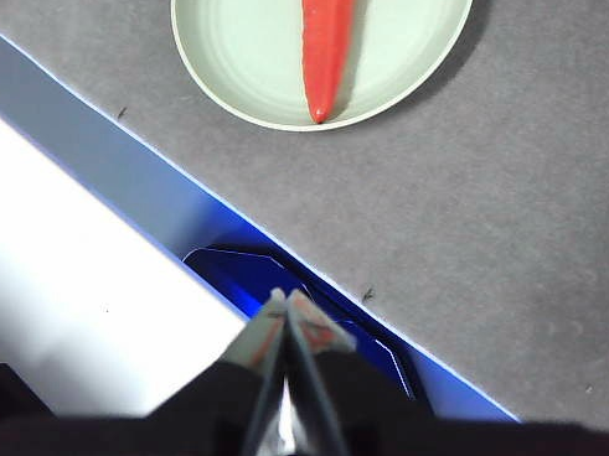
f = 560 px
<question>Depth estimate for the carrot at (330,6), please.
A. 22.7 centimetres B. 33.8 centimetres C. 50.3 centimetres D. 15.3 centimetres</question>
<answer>B</answer>
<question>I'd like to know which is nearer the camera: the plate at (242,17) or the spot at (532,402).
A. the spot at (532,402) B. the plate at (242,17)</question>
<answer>A</answer>
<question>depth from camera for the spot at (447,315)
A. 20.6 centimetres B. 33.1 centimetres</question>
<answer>B</answer>
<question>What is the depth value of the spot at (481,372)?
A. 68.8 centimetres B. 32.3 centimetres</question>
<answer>B</answer>
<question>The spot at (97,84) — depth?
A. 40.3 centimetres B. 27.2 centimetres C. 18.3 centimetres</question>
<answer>A</answer>
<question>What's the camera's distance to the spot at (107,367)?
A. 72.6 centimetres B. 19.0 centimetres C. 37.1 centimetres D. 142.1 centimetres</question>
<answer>C</answer>
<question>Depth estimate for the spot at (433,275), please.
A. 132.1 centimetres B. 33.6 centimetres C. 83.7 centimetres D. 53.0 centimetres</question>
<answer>B</answer>
